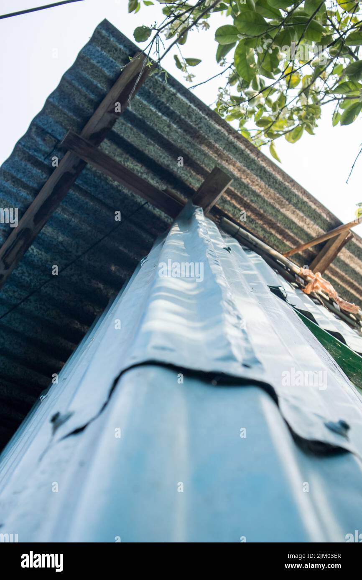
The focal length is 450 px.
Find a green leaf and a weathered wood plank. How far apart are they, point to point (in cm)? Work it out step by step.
Green leaf: at (244, 61), depth ~ 98.2 cm
Weathered wood plank: at (121, 174), depth ~ 136.6 cm
Difference in the image plane ~ 35.5 cm
Depth difference = 136.6 - 98.2 = 38.4 cm
Total distance = sqrt(difference in the image plane**2 + depth difference**2) = sqrt(35.5**2 + 38.4**2) = 52.3 cm
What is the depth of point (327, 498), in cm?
49.7
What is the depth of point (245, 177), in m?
1.538
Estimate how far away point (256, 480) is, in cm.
48.0
